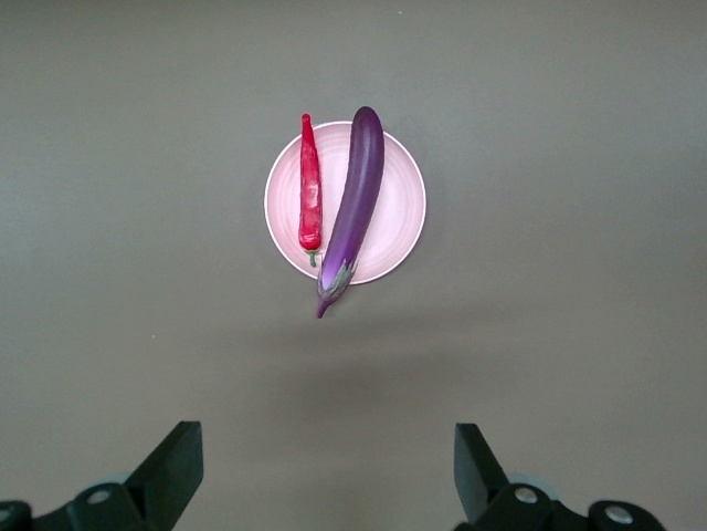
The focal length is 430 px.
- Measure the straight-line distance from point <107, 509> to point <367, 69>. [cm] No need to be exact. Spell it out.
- fifty-three centimetres
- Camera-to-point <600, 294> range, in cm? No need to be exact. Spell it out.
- fifty-five centimetres
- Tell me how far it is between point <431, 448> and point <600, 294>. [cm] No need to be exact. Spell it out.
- thirty centimetres
